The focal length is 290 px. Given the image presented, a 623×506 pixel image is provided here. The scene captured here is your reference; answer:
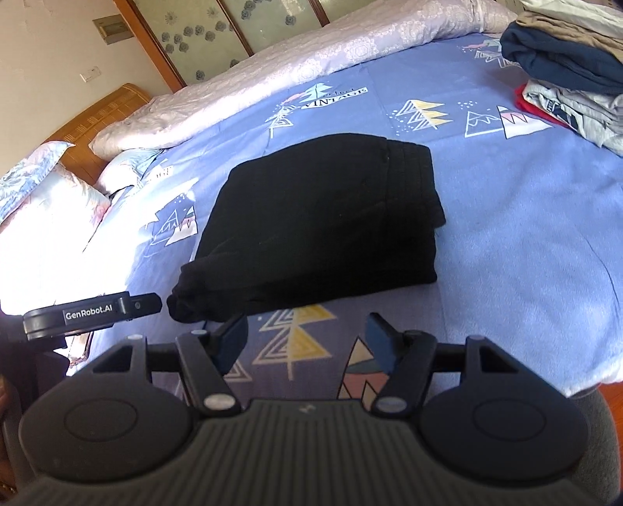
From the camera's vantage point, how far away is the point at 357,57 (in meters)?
0.730

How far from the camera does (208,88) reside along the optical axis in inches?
51.16

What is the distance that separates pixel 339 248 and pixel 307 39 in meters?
1.254

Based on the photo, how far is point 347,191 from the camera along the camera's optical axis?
26.6cm

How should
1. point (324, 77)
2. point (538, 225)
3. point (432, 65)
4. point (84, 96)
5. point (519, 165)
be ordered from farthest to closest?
point (84, 96) → point (324, 77) → point (432, 65) → point (519, 165) → point (538, 225)

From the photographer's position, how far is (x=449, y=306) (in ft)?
0.698

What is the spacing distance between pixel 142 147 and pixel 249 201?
41.67 inches

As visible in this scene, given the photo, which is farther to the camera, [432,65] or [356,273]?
[432,65]

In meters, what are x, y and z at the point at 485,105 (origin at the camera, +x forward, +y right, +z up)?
(0.386, 0.296, 0.252)

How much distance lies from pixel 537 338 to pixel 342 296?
0.557 feet

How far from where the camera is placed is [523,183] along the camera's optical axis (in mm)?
256

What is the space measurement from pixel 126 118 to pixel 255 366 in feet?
6.353

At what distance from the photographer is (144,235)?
566 millimetres

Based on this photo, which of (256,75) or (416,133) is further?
(256,75)

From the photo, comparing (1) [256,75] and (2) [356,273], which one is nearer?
(2) [356,273]

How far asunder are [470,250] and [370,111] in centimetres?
38.4

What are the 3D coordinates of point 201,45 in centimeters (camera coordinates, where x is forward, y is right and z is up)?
(179.6, -89.9, 168.2)

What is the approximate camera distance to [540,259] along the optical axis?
0.197 meters

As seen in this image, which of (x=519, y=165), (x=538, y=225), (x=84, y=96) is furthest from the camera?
(x=84, y=96)

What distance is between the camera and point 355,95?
59.7 centimetres

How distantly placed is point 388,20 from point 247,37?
1532 millimetres

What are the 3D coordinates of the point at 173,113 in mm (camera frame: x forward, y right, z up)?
(1171, -668, 667)

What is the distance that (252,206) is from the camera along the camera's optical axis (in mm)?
315
